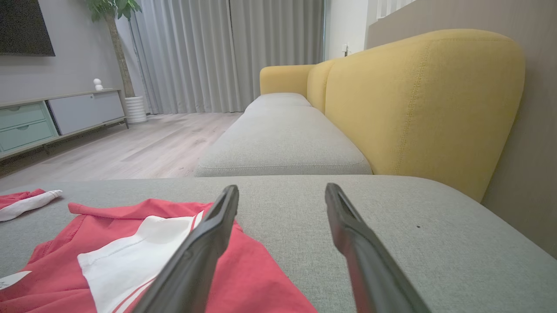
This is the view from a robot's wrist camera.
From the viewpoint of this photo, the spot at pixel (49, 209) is 36.1 cm away.
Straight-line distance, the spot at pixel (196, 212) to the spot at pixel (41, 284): 17.0 cm.
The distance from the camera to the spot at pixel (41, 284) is 20.2 cm.
